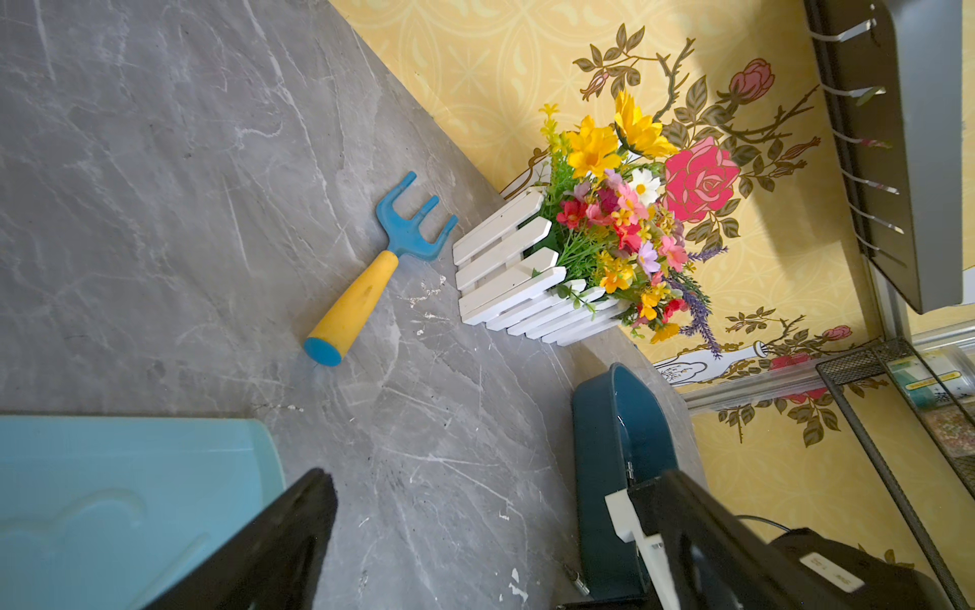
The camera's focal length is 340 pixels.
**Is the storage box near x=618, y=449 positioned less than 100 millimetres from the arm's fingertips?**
No

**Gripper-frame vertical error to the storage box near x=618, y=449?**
Down 202 millimetres

